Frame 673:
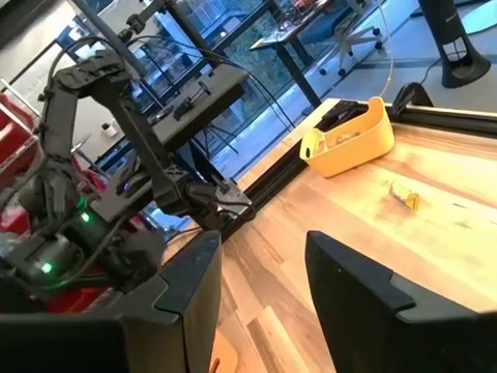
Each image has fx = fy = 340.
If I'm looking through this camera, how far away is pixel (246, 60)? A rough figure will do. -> 3.5 meters.
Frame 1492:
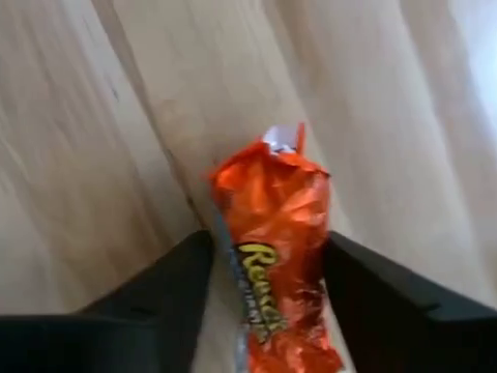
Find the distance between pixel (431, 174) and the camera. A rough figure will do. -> 0.1 meters.
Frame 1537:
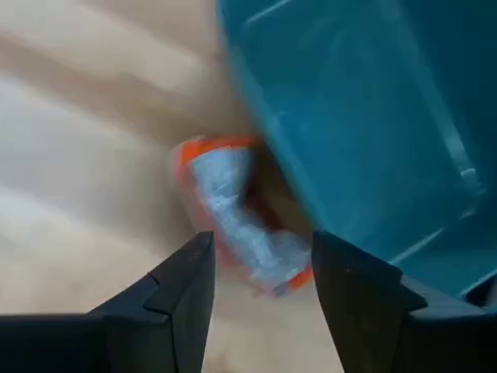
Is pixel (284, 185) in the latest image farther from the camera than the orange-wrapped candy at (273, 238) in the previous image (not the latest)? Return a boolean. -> True
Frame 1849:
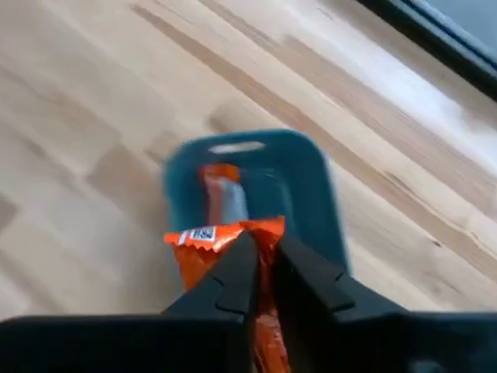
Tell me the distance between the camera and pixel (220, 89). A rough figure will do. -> 0.3 meters.
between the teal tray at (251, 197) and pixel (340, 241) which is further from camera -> The teal tray at (251, 197).
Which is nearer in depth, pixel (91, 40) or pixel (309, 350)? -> Pixel (309, 350).
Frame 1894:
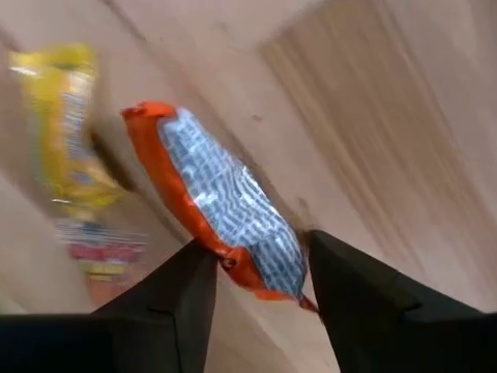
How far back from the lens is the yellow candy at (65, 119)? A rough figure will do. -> 0.1 meters.
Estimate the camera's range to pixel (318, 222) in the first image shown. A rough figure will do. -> 0.5 meters.
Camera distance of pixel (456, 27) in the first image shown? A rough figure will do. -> 1.9 meters.
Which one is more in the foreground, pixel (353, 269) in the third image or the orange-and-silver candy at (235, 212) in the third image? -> Pixel (353, 269) in the third image.
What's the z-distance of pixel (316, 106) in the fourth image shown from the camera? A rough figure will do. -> 0.3 meters.
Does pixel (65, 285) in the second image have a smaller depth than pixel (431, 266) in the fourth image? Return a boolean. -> True
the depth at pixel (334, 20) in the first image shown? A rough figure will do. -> 3.2 meters.
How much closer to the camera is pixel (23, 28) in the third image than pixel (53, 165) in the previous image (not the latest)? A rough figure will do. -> 0.1 meters.
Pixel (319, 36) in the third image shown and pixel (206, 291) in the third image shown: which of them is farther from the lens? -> Pixel (319, 36) in the third image shown.
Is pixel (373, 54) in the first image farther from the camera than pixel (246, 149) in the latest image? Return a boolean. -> True
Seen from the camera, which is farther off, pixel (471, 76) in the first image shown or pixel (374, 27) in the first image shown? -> Pixel (374, 27) in the first image shown.
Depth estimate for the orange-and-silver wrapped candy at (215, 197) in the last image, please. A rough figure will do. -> 0.1 meters.
